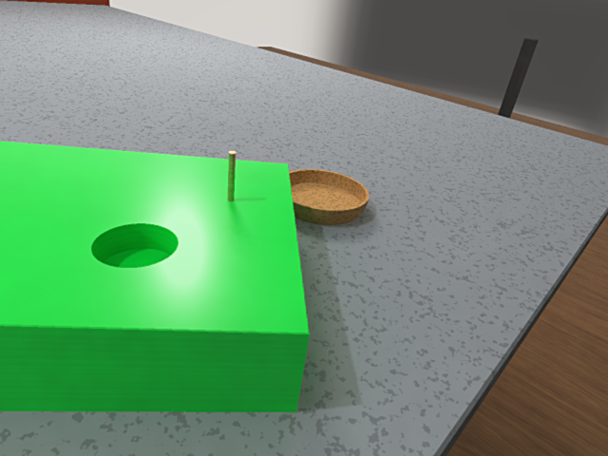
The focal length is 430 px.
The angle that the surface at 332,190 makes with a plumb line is 88 deg.
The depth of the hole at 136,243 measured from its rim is 0.7in.
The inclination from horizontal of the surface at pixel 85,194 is 0 deg.
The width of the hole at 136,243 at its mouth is 1.6in.
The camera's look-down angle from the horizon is 30 deg.
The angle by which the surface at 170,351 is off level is 90 deg.
